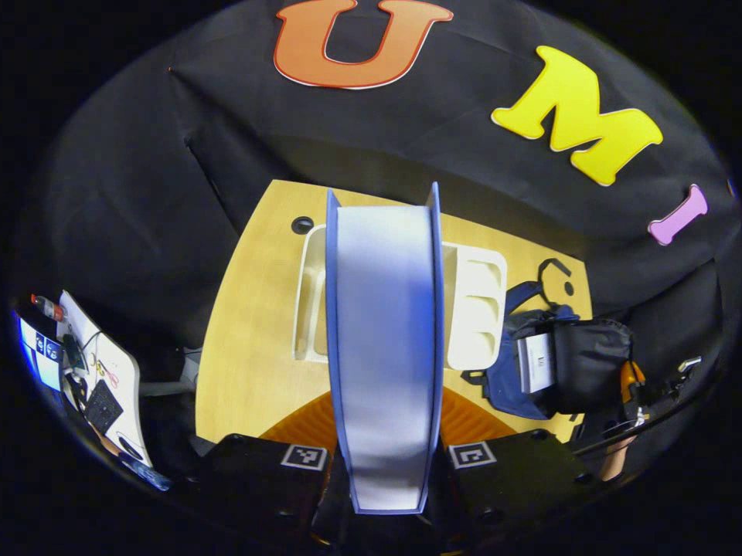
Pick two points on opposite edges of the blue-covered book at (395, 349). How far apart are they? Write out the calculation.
Actual span ≈ 4.6 cm
Edges: (328, 351), (443, 349)
Span in the image = √((443 - 328)² + (351 - 349)²) = 115 px
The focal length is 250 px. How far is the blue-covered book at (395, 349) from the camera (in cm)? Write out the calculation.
Distance = focal length × actual span / span in the image = 250 × 4.6 / 115 = 10.0 cm
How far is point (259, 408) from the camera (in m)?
0.374
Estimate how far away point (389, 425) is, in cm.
8.9
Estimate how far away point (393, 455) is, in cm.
8.7
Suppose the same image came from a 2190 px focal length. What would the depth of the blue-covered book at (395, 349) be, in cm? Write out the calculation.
Distance = focal length × actual span / span in the image = 2190 × 4.6 / 115 = 87.6 cm
